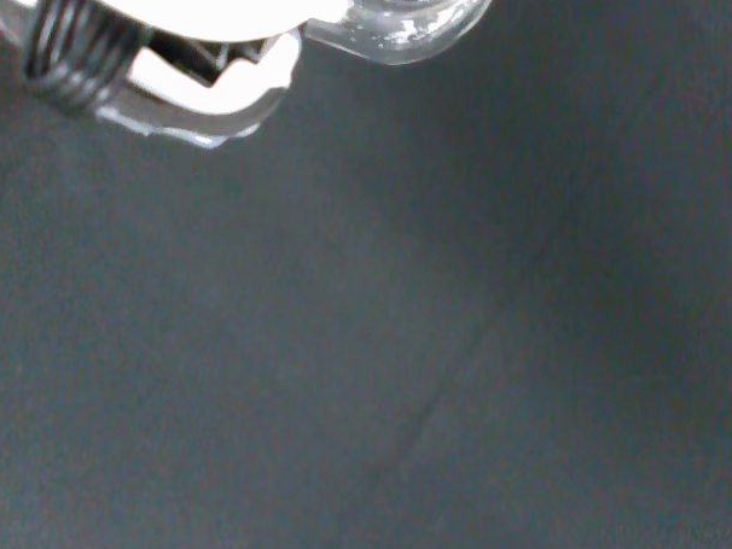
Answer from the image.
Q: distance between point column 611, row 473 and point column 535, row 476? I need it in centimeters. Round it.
roughly 6 cm

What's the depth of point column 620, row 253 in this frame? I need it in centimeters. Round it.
roughly 48 cm

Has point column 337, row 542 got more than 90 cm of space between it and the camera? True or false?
false

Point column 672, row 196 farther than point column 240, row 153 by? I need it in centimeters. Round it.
roughly 16 cm

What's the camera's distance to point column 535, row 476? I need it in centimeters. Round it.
roughly 44 cm

